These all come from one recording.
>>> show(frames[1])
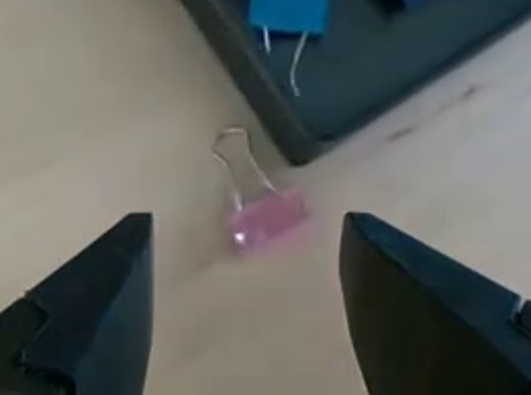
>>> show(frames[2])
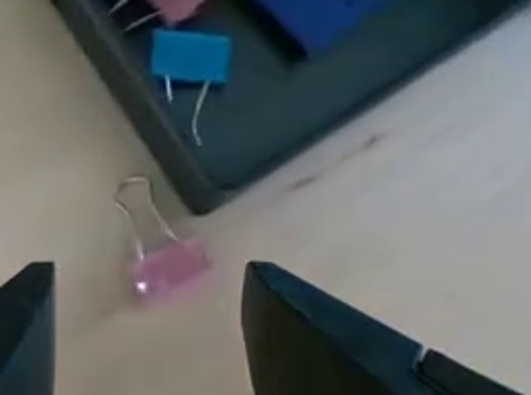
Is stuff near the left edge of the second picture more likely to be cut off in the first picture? No
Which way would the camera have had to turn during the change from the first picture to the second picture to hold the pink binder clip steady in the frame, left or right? Left
